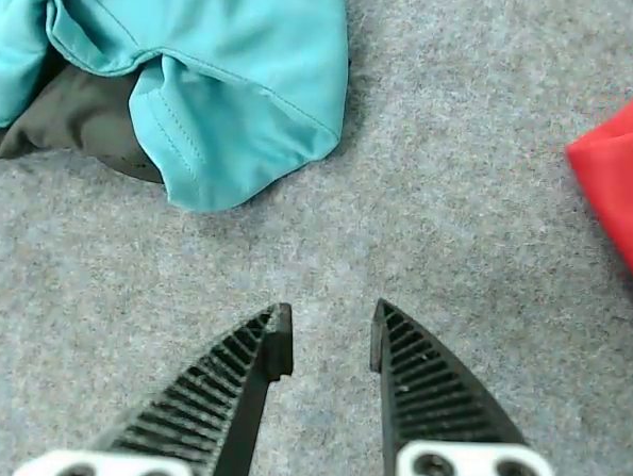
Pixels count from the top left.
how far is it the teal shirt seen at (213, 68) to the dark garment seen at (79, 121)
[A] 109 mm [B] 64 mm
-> B
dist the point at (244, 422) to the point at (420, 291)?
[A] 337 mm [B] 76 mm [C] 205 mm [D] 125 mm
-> D
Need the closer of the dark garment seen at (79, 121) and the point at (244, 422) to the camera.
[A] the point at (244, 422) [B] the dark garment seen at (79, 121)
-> A
